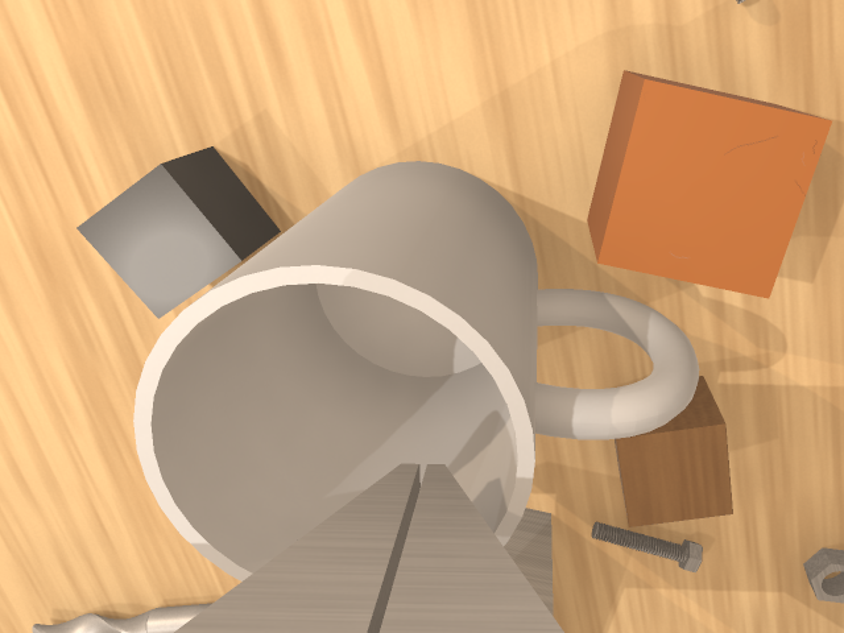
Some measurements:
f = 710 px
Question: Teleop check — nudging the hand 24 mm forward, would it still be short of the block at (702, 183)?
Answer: yes

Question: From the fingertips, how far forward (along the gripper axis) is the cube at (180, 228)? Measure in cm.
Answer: around 6.0 cm

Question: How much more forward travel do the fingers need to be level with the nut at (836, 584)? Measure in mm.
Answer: around 82 mm

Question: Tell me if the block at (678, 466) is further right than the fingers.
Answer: yes

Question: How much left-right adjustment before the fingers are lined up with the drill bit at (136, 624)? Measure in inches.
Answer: 4.8 in left

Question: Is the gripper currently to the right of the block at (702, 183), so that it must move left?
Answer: no

